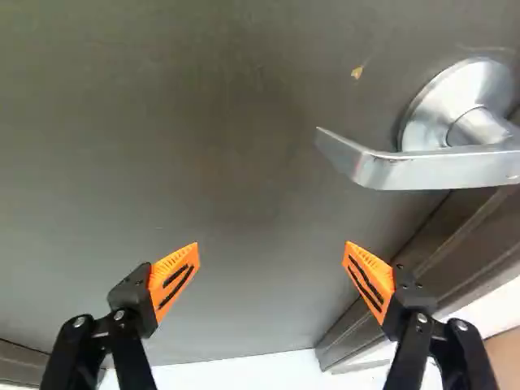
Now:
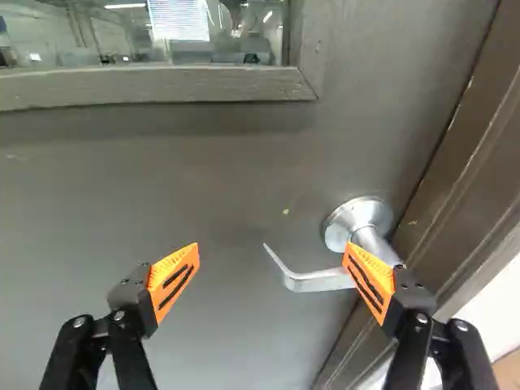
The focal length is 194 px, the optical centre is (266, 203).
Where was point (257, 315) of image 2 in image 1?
[284, 254]
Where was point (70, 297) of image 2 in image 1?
[53, 211]
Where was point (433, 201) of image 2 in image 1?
out of view
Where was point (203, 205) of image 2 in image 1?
[227, 48]
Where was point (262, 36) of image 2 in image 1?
out of view
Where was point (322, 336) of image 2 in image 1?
[350, 286]
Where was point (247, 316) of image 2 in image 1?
[272, 254]
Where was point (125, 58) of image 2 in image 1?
out of view
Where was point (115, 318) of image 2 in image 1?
on the gripper
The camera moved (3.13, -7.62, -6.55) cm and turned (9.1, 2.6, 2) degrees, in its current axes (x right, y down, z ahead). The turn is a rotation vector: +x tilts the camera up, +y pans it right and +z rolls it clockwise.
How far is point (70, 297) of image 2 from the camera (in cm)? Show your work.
In image 1: (53, 211)
Lens distortion: too large to triangulate
Estimated depth: about 23.8 cm
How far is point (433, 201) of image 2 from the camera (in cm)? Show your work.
In image 1: out of view, so can't triangulate
Estimated depth: about 20.5 cm
